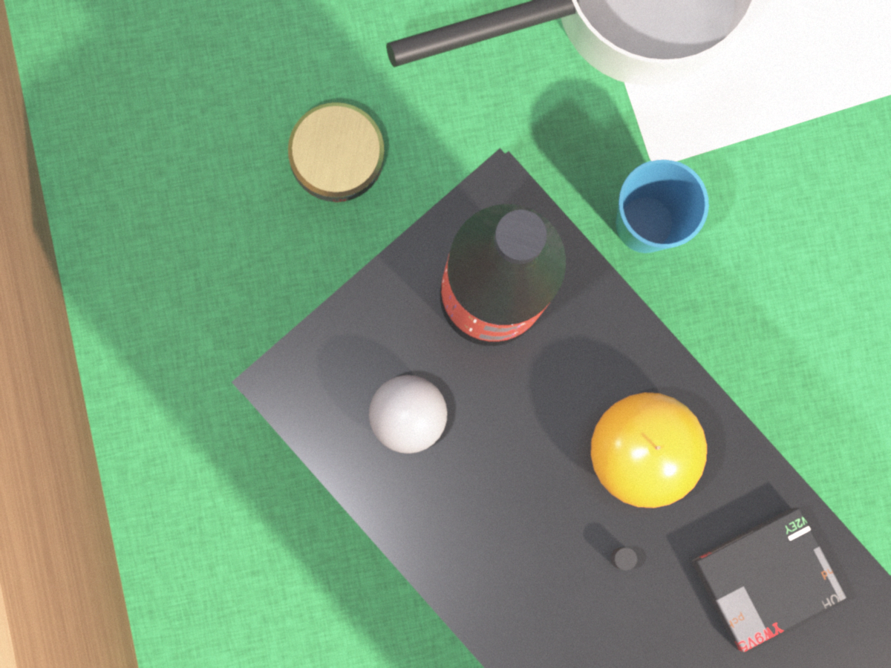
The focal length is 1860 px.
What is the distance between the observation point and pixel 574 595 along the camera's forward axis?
1372 millimetres

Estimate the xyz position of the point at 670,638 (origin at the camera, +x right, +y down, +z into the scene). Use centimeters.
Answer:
(16.6, 22.5, 137.2)

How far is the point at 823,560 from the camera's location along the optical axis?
135.4 centimetres

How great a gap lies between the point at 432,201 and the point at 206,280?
0.214 meters

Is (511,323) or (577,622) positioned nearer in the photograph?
(511,323)

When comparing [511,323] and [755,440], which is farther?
[755,440]

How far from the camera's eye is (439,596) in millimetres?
1369

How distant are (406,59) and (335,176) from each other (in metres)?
0.134

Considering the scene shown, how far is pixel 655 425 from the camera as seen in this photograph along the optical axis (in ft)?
4.304

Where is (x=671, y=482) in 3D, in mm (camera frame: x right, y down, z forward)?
(160, 105, 1314)

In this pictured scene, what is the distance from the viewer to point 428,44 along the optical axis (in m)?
1.567

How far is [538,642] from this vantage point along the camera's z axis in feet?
4.488

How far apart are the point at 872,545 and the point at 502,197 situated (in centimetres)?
51.7

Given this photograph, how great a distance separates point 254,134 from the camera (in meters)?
1.676

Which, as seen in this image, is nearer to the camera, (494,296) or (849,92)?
(494,296)

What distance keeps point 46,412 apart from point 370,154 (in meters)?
0.389

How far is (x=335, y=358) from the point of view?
1383 millimetres
